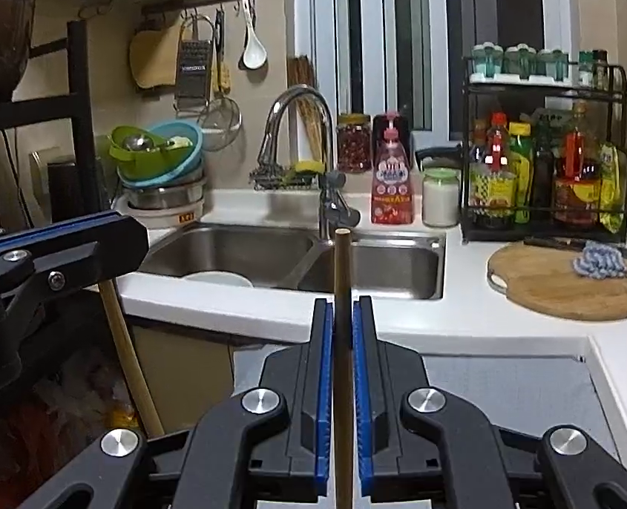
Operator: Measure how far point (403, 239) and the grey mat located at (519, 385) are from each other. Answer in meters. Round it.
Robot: I get 0.55 meters.
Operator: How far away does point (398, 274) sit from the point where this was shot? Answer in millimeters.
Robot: It's 1031 millimeters away.
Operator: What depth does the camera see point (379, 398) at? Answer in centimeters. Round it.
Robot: It's 8 centimeters away.
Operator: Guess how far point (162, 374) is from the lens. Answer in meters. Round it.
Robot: 0.86 meters from the camera.
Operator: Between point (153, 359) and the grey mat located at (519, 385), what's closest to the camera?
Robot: The grey mat located at (519, 385) sits closer.
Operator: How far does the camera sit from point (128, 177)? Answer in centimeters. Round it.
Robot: Looks like 109 centimeters.
